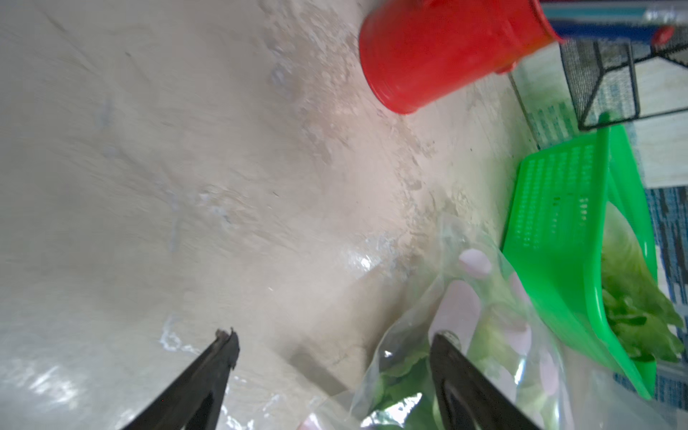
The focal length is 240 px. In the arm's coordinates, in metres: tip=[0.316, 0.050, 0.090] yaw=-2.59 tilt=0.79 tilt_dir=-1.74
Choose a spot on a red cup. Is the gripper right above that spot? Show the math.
Red cup: pixel (439, 56)
Going straight down, the gripper lands at: (271, 301)
Gap right in the picture ≈ 0.091 m
Gap up in the picture ≈ 0.153 m
Picture right, in the arm's axes = (cos(yaw), sin(yaw)) = (cos(-2.59), sin(-2.59)) = (-0.852, -0.524)
Picture up, in the arm's axes = (-sin(yaw), cos(yaw)) = (0.524, -0.852)
Move = gap right × picture right + gap up × picture up = 0.091 × (-0.852, -0.524) + 0.153 × (0.524, -0.852) = (0.003, -0.178) m
Goal = tip + move = (0.316, 0.050) + (0.003, -0.178) = (0.319, -0.128) m
Length of the move = √(0.003² + (-0.178)²) = 0.178 m
Lined up (within 0.02 m)? 0.178 ≥ 0.02, so no
